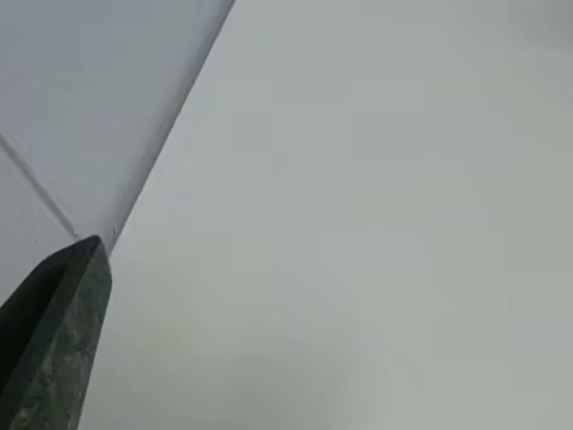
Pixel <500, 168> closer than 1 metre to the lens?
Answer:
Yes.
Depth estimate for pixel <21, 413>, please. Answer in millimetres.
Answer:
Maybe 85 millimetres.
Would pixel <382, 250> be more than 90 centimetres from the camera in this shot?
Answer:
No.
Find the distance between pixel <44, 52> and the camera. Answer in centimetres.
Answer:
Approximately 41.1 centimetres.
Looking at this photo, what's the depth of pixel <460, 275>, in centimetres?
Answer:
Estimated at 38.8 centimetres.
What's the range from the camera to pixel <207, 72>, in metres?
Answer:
Close to 0.502 metres.
